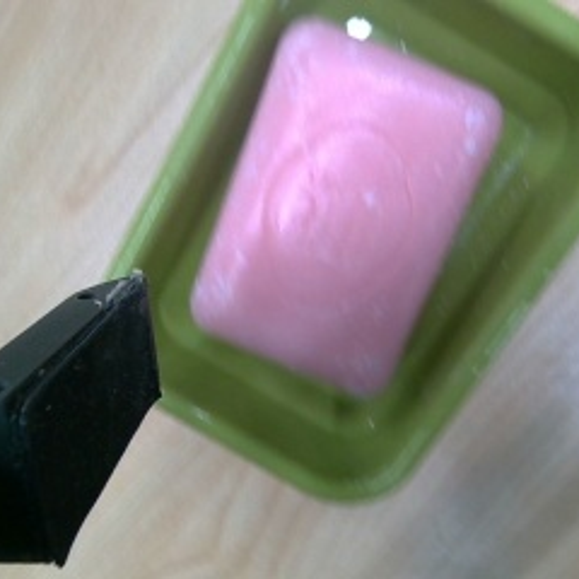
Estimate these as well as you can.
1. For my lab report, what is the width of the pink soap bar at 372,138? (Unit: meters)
0.050 m
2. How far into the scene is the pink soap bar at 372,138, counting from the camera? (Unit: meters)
0.113 m
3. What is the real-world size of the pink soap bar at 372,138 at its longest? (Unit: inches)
2.9 in
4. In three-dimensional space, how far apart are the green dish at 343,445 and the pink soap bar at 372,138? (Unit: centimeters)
8.6 cm
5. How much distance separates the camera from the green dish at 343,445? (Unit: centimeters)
15.0 cm
